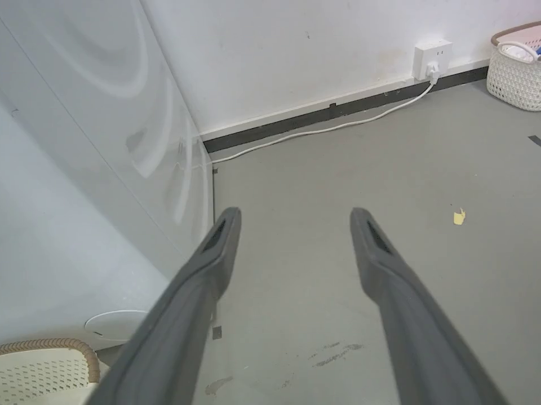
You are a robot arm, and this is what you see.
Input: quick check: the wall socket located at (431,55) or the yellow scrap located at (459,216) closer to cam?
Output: the yellow scrap
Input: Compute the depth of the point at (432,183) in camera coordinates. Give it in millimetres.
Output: approx. 603 millimetres
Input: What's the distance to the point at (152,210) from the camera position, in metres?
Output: approx. 0.369 metres
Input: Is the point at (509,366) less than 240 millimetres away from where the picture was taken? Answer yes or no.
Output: no
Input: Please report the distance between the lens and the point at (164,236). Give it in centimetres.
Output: approx. 38.5 centimetres
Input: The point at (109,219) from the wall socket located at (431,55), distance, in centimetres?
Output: approx. 85.9 centimetres
